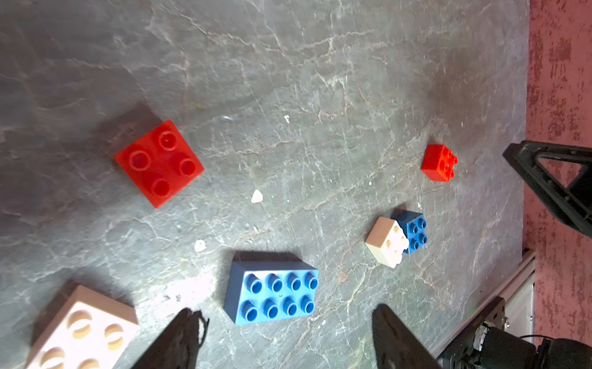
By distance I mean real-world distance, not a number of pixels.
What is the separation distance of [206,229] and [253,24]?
0.436 ft

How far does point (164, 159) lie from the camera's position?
13.4 centimetres

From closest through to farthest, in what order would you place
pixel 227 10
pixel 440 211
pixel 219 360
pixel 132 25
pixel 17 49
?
1. pixel 17 49
2. pixel 132 25
3. pixel 227 10
4. pixel 219 360
5. pixel 440 211

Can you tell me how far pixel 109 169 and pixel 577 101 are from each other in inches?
30.39

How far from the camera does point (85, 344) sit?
0.396ft

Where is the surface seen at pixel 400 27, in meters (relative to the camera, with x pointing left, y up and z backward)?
(-0.108, 0.154, -0.276)

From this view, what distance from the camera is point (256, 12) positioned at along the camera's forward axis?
0.583 ft

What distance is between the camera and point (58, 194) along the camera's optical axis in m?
0.125

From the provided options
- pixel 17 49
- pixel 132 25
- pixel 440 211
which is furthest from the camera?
pixel 440 211

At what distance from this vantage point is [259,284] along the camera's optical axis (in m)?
0.174

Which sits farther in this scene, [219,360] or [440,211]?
[440,211]

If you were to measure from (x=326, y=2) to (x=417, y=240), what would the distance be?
23.1 cm

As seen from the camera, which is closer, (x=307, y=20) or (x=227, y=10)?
(x=227, y=10)

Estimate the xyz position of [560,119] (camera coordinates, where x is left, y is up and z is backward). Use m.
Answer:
(-0.534, 0.126, -0.562)

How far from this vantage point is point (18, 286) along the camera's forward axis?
0.120m

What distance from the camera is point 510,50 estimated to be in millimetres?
464

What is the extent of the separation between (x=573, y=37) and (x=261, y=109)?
687 mm

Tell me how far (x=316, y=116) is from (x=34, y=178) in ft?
0.580

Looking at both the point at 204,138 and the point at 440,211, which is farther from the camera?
the point at 440,211

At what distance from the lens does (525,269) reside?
1.968 feet

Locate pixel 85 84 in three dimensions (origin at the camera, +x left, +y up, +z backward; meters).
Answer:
(0.104, 0.047, -0.127)

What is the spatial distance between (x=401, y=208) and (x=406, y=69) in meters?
0.141

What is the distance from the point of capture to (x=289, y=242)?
21.4 centimetres
